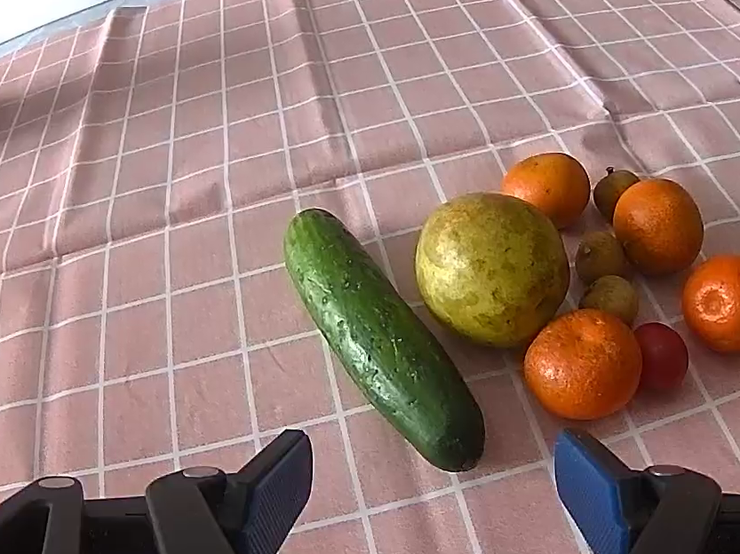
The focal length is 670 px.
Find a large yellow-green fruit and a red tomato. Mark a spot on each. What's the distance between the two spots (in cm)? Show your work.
Large yellow-green fruit: pixel (489, 270), depth: about 26.2 cm
Red tomato: pixel (662, 356), depth: about 27.1 cm
Gap in the image plane: about 8.4 cm
Depth gap = 27.1 - 26.2 = 0.9 cm
Straight-line distance = sqrt(gap in the image plane^2 + depth gap^2) = sqrt(8.4^2 + 0.9^2) = 8.4 cm
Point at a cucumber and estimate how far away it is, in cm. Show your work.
Location: (380, 336)
Opposite edges: (346, 371), (417, 315)
Size in pixels = sqrt((417 - 346)^2 + (371 - 315)^2) = 90 px
Physical size: about 3.8 cm
Depth = focal length * physical size / size in pixels = 670 * 3.8 / 90 = 28.3 cm
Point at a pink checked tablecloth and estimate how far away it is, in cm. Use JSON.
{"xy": [163, 270], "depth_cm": 34.9}
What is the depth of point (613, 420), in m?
0.276
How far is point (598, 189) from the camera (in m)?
0.341
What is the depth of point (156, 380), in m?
0.305
